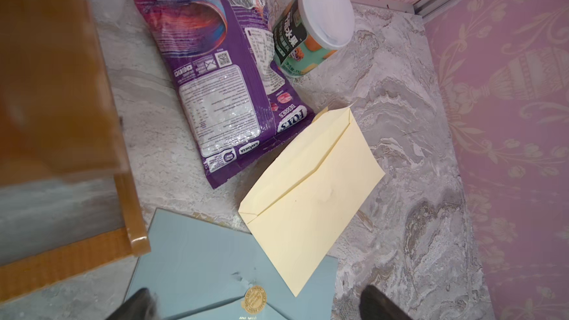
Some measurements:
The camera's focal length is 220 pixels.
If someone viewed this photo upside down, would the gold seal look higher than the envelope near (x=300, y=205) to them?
yes
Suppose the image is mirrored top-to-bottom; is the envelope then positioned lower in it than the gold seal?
yes
